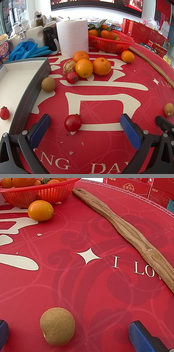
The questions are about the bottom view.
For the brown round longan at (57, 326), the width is 24 mm.
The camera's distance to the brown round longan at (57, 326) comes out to 93 mm.
